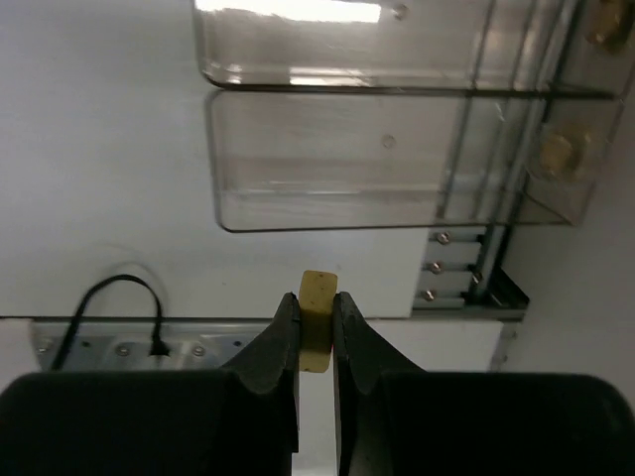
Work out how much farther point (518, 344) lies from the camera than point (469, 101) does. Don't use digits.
nine centimetres
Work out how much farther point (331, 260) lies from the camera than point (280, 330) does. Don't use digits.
twenty-one centimetres
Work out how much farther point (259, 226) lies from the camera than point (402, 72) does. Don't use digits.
four centimetres
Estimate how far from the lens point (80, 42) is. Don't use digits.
twenty-two centimetres
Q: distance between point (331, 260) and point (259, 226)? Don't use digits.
six centimetres
